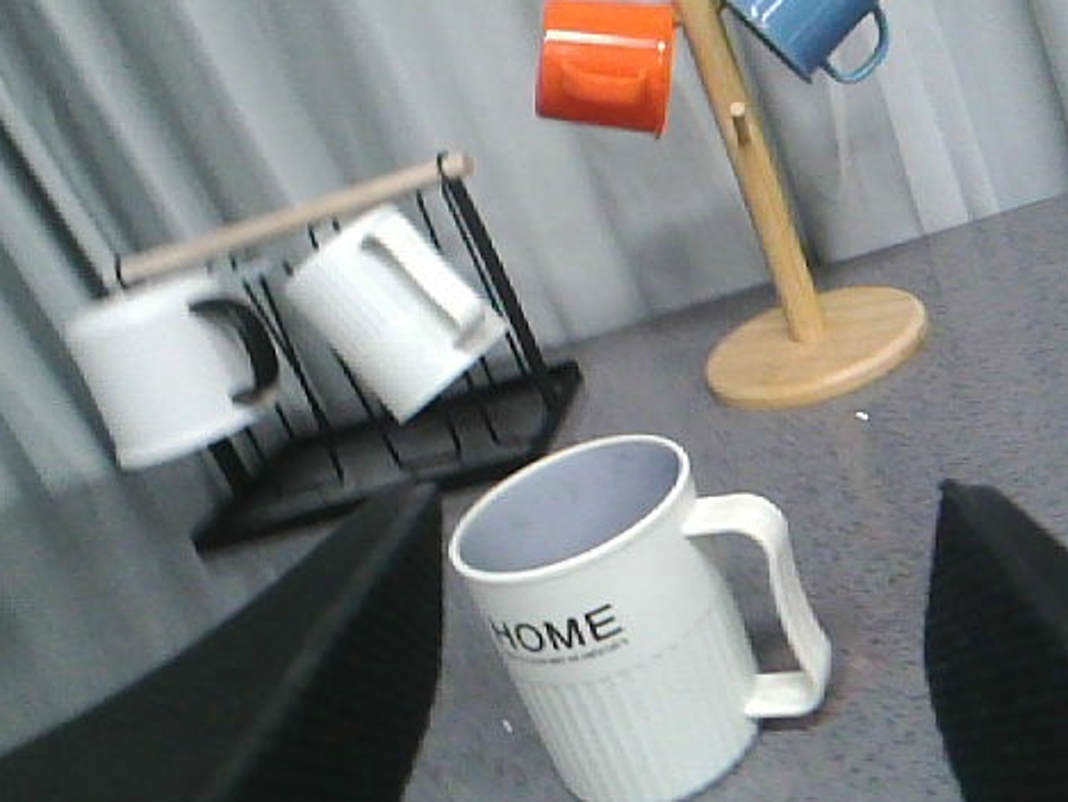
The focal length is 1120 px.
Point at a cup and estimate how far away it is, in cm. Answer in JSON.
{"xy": [615, 627], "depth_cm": 34.2}
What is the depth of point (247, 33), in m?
0.815
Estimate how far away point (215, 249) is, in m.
0.684
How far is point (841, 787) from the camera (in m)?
0.352
